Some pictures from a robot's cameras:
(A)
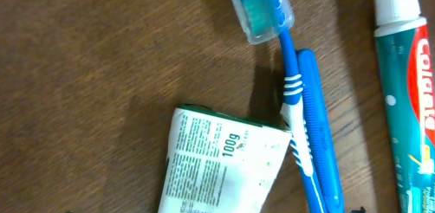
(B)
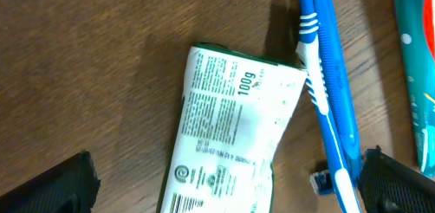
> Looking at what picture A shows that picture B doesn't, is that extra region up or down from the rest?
up
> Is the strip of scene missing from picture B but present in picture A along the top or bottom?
top
